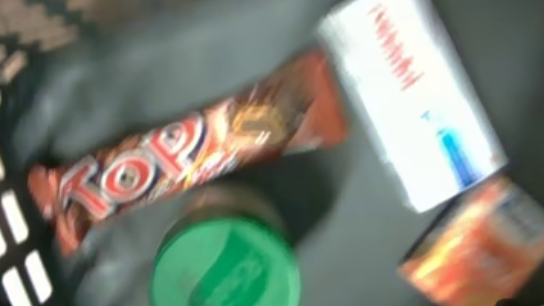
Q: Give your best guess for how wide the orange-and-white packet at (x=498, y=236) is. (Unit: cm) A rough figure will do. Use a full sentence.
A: From the image, the width of the orange-and-white packet at (x=498, y=236) is estimated at 8 cm.
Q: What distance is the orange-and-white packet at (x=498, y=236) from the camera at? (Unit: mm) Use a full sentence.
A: Looking through the camera, the orange-and-white packet at (x=498, y=236) is about 277 mm away.
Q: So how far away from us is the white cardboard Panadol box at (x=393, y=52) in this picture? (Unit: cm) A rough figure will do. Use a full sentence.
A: Measured from the camera, the white cardboard Panadol box at (x=393, y=52) is 26 cm away.
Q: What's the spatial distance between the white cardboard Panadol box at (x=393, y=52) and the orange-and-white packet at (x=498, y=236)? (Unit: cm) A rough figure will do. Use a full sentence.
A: The estimated distance from the orange-and-white packet at (x=498, y=236) to the white cardboard Panadol box at (x=393, y=52) is 12 cm.
